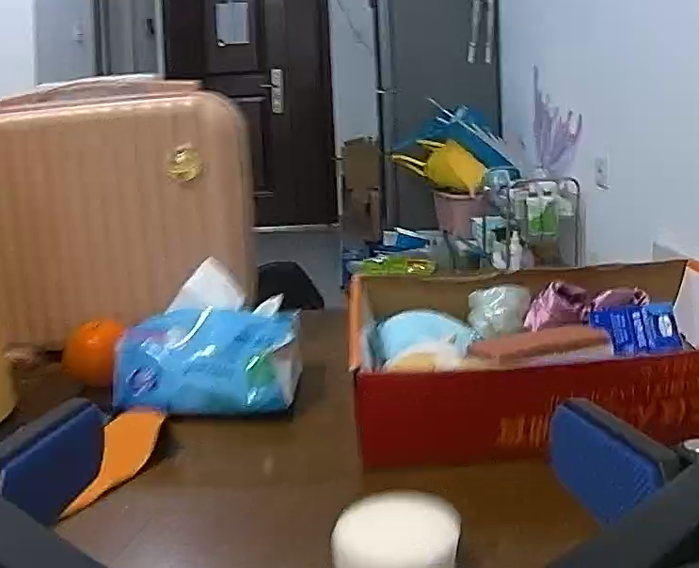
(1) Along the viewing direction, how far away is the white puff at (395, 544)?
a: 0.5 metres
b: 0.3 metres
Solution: b
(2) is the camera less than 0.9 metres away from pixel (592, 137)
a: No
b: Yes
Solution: a
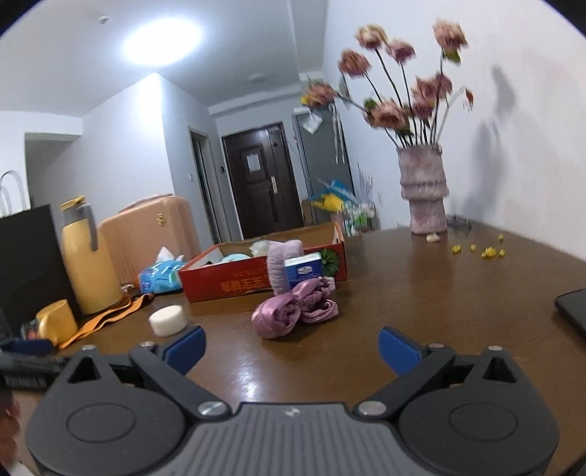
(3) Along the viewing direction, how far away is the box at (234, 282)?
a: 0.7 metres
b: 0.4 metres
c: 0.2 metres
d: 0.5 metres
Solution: d
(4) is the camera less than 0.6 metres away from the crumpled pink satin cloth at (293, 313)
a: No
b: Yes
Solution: b
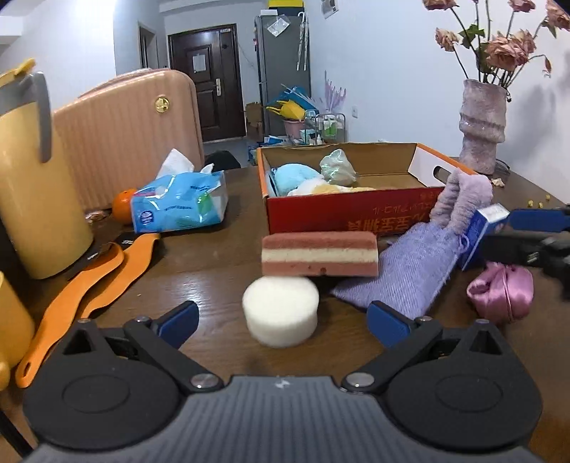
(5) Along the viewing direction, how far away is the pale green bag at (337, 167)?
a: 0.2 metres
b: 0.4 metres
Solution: b
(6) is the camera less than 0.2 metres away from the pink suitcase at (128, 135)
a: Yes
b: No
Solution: b
